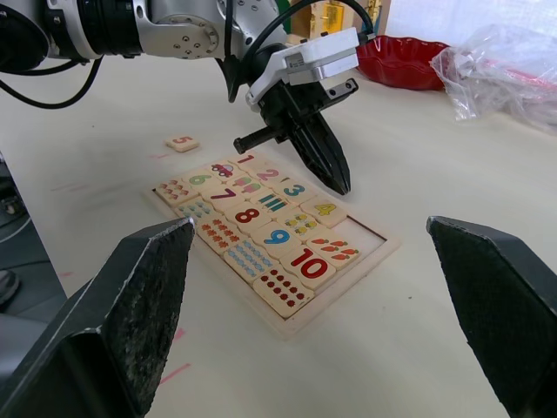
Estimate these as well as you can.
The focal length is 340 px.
(1) From where this photo was taken, how far away is the point at 44,244?
Solution: about 265 millimeters
(2) Distance from the point at 518,312 to the point at 258,168?
Solution: about 298 millimeters
(3) Distance between the point at 167,244 and the point at 284,272 please
Solution: about 167 millimeters
